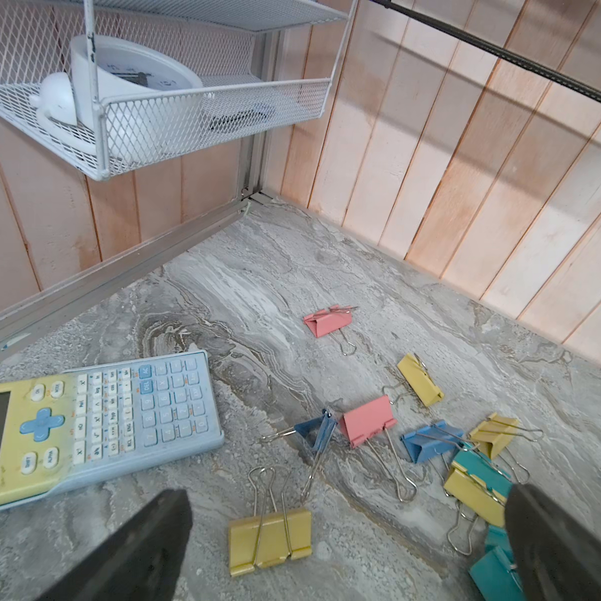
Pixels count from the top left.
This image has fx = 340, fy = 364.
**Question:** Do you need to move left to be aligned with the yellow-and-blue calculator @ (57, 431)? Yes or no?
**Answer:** Yes

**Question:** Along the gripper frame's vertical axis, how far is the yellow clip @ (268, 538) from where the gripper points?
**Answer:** For the arm to point straight at the yellow clip @ (268, 538), its up/down shift in the gripper's own frame is 12.4 cm down.

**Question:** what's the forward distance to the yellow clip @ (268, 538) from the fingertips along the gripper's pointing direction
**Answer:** Depth-wise, along the approach, the yellow clip @ (268, 538) lies in front of the fingers by 6.2 cm.

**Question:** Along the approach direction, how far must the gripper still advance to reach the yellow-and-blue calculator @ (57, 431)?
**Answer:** The approach-axis offset between the TCP and the yellow-and-blue calculator @ (57, 431) is 9.2 cm.

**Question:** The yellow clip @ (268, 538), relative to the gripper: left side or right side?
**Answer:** The lateral correction needed for the yellow clip @ (268, 538) is to the left.

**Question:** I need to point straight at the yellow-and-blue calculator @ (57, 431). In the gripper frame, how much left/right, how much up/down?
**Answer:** To line the gripper up with the yellow-and-blue calculator @ (57, 431) in its own frame, it should move 18.0 cm to the left and 7.0 cm down.

